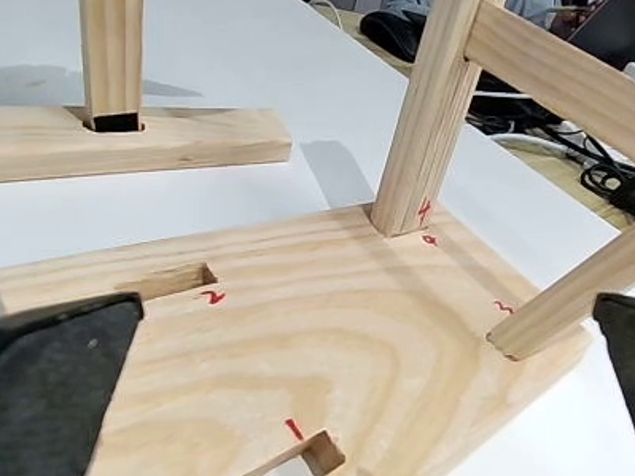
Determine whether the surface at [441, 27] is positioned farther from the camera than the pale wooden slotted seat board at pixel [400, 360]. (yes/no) Yes
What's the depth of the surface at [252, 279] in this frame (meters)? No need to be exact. Approximately 0.21 meters
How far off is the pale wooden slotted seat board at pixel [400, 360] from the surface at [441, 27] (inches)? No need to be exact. Approximately 6 inches
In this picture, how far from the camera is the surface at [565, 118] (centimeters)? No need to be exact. Approximately 20 centimeters
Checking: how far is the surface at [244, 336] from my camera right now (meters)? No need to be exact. Approximately 0.18 meters
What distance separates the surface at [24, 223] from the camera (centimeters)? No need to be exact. Approximately 23 centimeters
